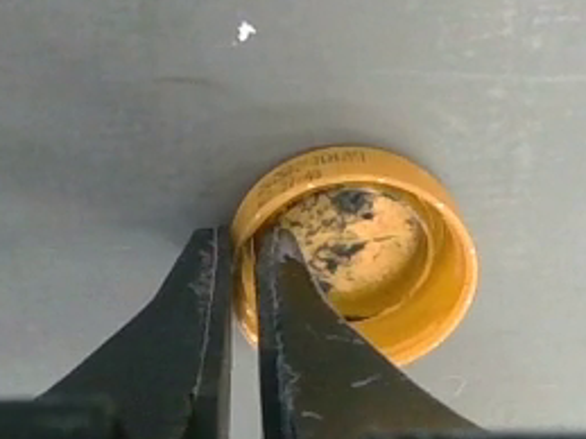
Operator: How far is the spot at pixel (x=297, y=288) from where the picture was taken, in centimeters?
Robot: Approximately 11.9 cm.
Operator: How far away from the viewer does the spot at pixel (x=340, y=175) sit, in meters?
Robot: Approximately 0.138 m.
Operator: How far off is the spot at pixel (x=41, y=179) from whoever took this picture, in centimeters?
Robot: Approximately 14.2 cm.
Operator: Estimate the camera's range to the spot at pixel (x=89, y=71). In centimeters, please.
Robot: Approximately 13.1 cm.
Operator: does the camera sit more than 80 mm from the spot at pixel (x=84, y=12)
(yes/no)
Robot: Yes.
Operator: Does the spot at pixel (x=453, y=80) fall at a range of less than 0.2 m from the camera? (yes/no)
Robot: Yes.
